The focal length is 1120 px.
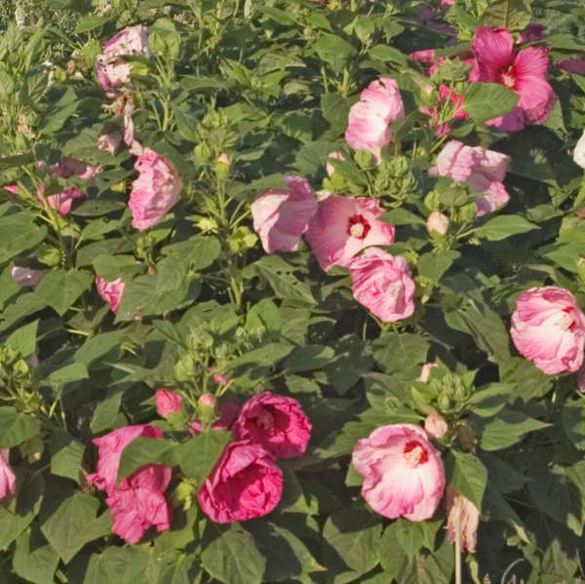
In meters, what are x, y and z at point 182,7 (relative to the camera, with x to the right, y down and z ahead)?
(-0.40, -1.04, 4.06)

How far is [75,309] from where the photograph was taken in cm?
314

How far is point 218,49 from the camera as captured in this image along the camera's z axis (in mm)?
3838

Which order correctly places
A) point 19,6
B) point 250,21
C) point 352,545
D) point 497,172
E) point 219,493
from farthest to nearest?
point 19,6 > point 250,21 > point 497,172 > point 352,545 > point 219,493

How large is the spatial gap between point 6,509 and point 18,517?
0.05 m

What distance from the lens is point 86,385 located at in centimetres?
274

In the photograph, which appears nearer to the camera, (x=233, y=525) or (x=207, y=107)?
(x=233, y=525)

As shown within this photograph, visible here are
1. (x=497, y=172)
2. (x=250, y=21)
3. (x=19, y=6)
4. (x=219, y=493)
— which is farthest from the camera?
(x=19, y=6)

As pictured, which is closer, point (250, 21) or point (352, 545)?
point (352, 545)

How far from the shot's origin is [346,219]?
2.94 meters

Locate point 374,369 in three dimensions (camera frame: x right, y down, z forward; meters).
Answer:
(0.22, 0.20, 2.96)

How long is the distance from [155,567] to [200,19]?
198 centimetres

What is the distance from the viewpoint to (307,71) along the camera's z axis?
13.2ft

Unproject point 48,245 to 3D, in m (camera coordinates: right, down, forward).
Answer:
(-0.68, -0.13, 3.12)

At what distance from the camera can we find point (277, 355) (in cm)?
224

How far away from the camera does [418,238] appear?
116 inches

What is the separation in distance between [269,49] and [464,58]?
726mm

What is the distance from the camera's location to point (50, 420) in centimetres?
258

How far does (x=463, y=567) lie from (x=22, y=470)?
116cm

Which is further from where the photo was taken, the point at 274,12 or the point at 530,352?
the point at 274,12

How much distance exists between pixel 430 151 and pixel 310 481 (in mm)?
1075

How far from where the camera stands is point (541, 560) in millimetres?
3127

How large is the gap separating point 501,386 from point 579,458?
745 millimetres
